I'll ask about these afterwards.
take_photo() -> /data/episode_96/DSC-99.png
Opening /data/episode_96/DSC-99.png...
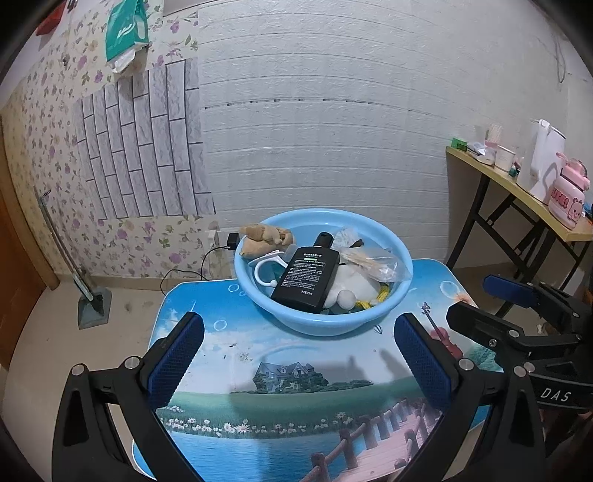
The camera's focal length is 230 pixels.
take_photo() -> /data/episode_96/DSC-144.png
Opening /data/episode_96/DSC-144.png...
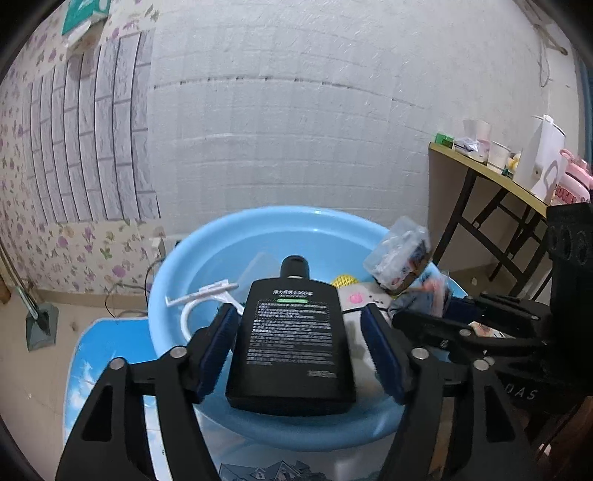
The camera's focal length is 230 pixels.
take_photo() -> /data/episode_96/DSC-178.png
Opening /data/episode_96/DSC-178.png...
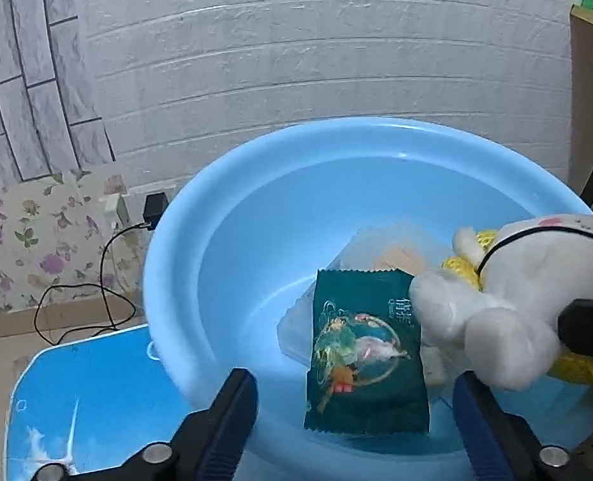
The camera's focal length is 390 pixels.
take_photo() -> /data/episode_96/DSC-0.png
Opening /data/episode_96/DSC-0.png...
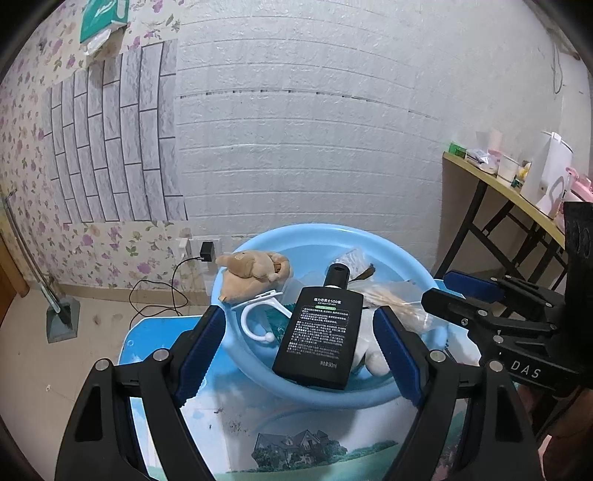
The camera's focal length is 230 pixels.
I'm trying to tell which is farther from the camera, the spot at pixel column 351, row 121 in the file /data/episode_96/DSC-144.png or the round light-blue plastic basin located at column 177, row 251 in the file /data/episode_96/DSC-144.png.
the spot at pixel column 351, row 121 in the file /data/episode_96/DSC-144.png
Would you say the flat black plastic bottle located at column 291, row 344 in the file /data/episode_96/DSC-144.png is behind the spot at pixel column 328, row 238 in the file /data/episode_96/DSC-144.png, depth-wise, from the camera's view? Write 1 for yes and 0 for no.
0
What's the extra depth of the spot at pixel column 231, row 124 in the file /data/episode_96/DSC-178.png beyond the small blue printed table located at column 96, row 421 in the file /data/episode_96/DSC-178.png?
45.3 centimeters
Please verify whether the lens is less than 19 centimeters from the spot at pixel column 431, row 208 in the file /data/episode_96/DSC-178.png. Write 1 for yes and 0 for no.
0
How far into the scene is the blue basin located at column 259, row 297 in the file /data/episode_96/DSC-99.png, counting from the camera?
24.8 centimeters
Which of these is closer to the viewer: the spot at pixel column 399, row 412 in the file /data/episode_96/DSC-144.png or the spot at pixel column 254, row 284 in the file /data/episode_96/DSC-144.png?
the spot at pixel column 399, row 412 in the file /data/episode_96/DSC-144.png
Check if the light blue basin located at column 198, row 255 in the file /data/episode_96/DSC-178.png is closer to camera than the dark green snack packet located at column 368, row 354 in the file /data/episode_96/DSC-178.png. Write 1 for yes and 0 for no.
0
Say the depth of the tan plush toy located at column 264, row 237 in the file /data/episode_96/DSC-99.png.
30.6 centimeters
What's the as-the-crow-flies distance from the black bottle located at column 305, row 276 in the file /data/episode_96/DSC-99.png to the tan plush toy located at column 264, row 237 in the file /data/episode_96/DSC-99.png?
8.4 centimeters
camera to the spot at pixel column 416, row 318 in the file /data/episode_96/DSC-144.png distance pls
12.1 centimeters
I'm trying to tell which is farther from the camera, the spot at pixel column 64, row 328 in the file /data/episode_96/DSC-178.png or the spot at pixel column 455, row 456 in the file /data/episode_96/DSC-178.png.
the spot at pixel column 64, row 328 in the file /data/episode_96/DSC-178.png
